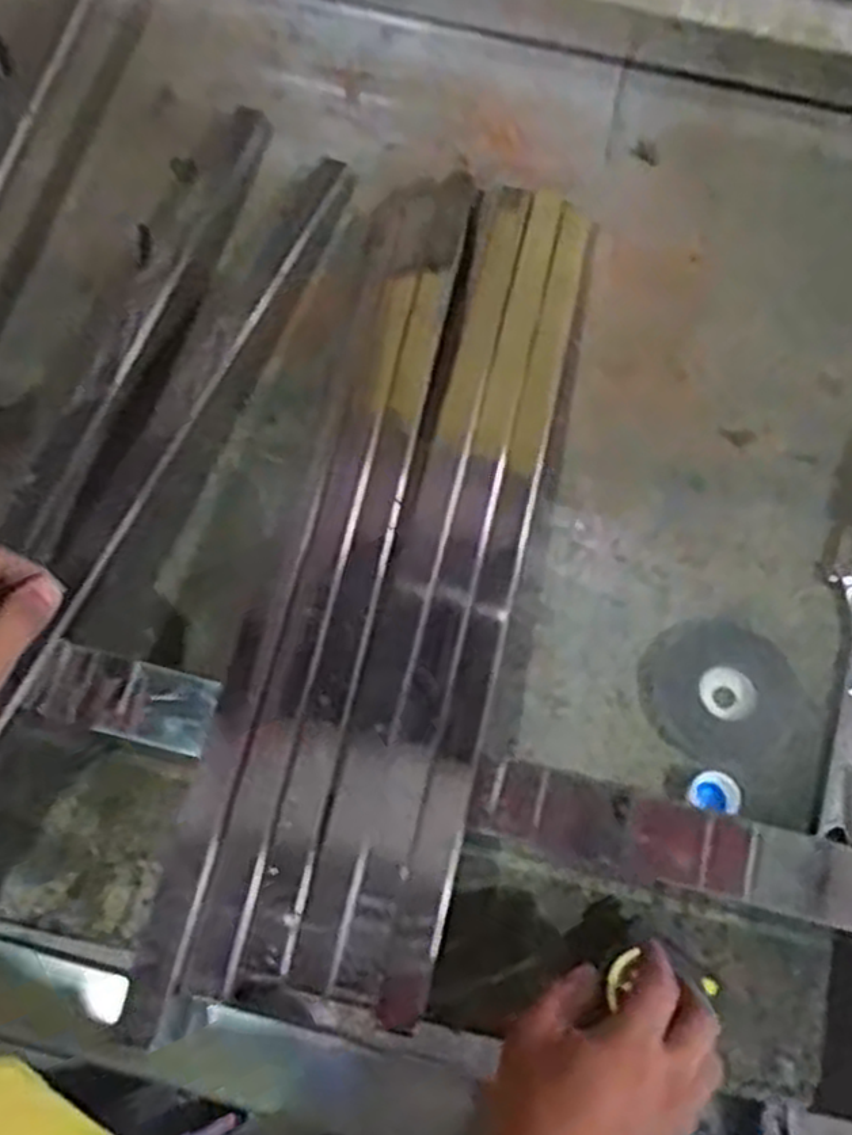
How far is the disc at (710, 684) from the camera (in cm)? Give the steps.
Edge pixels: (638, 692), (803, 692)
True size ~ 11.4 cm
Size in pixels = 803 - 638 = 165 px
Focal length ~ 1010 px
Distance = focal length * true size / size in pixels = 1010 * 11.4 / 165 = 69.8 cm
